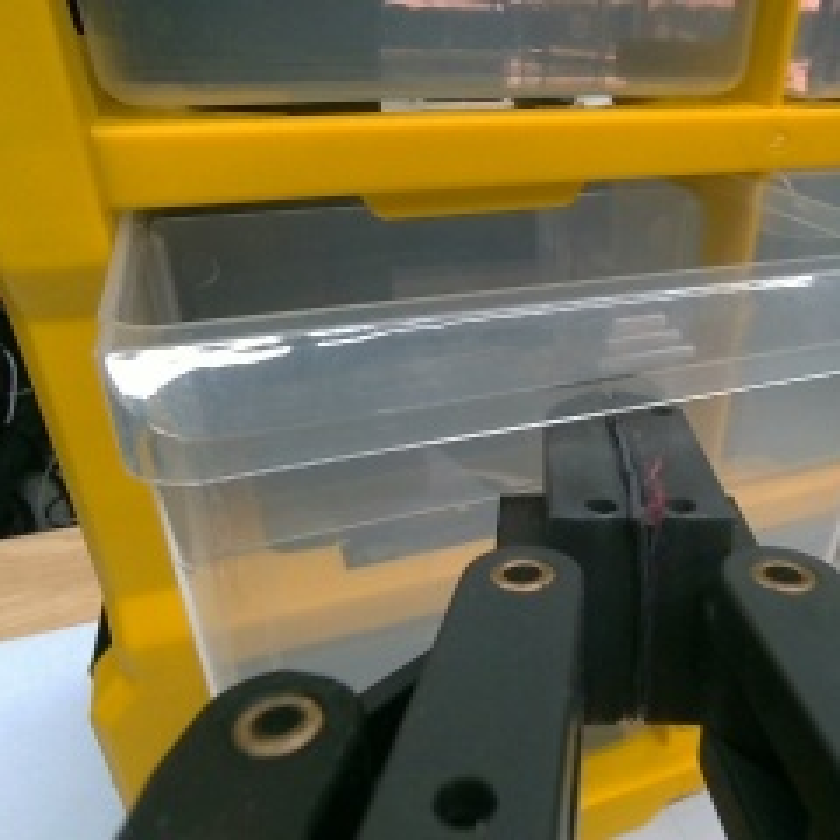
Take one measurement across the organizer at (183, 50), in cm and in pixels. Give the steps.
Real size ≈ 11.0 cm
Edges: (92, 52), (747, 52)
Apparent size = 747 - 92 = 655 px
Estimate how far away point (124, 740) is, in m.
0.149
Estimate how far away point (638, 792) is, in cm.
23.7
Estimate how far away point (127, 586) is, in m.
0.137
